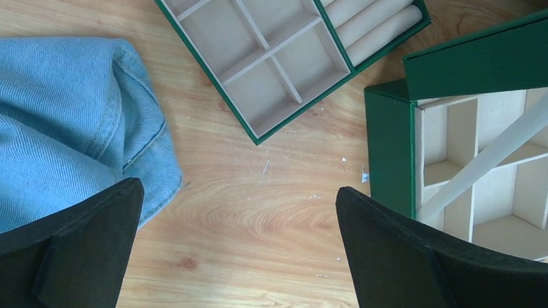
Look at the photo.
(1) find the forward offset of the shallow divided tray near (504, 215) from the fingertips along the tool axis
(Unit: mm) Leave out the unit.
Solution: 89
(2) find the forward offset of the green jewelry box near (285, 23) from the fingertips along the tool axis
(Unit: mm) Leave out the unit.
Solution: 141
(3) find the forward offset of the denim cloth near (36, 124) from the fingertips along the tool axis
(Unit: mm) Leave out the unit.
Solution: 51
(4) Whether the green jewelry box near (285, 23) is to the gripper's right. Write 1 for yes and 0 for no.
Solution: 1
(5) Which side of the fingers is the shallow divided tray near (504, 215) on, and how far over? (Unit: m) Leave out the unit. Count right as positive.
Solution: 0.270
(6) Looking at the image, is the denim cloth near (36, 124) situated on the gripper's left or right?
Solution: left
